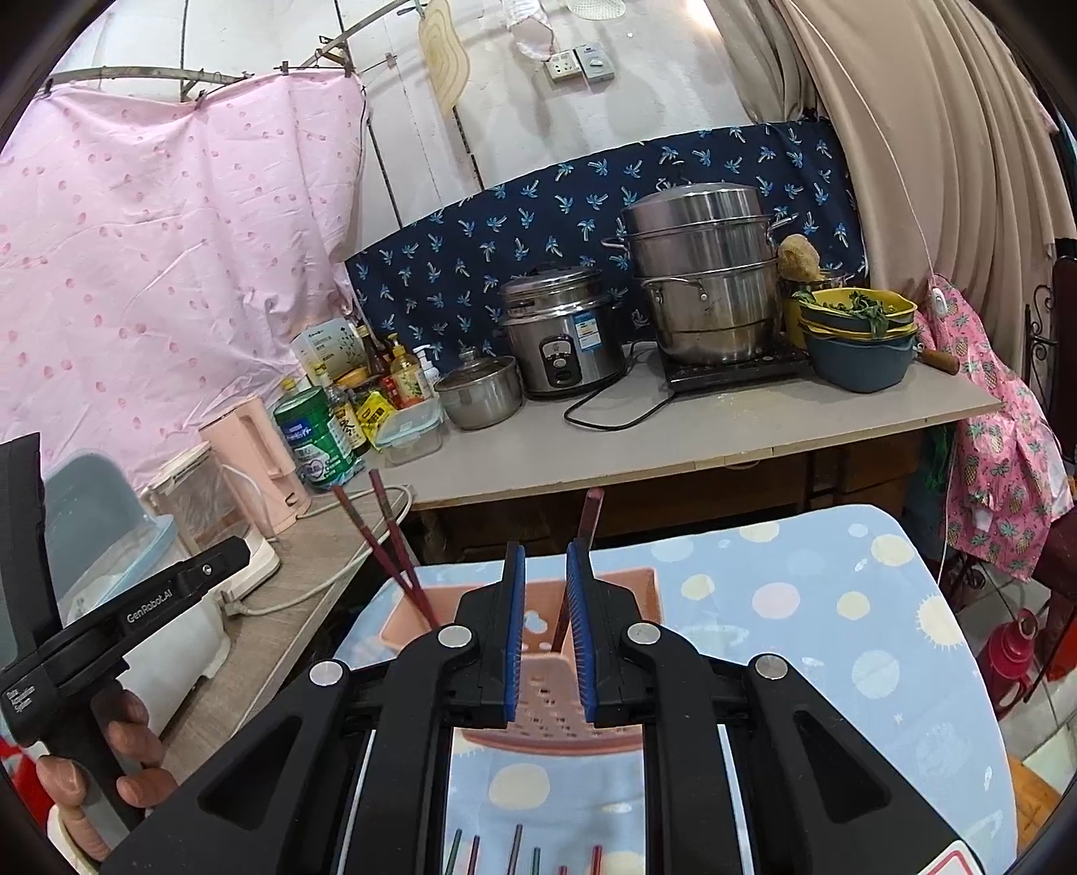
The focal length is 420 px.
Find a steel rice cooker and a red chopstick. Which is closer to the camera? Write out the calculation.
Steel rice cooker: at (559, 314), depth ~ 79.6 cm
Red chopstick: at (424, 609), depth ~ 29.4 cm
Compare the depths: 29.4 < 79.6
Answer: red chopstick
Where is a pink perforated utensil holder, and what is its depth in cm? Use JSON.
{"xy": [551, 724], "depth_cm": 25.3}
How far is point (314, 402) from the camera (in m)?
0.76
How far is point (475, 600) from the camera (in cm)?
9.4
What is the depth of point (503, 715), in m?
0.06
